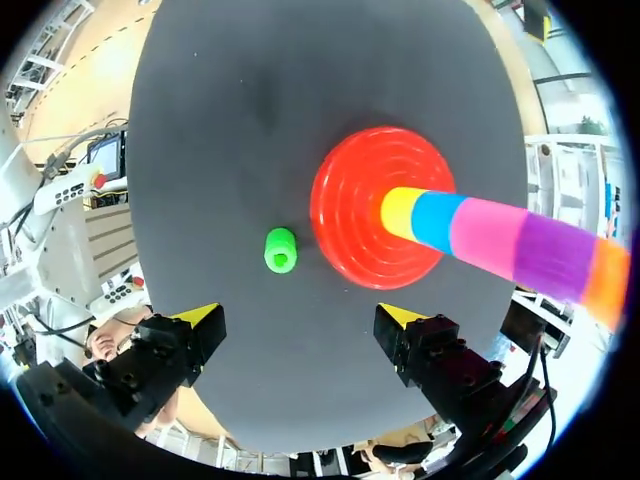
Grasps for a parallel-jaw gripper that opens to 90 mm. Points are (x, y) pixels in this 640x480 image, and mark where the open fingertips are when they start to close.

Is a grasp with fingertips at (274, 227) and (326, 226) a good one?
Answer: No

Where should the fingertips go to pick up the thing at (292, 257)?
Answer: [[255, 245], [306, 246]]

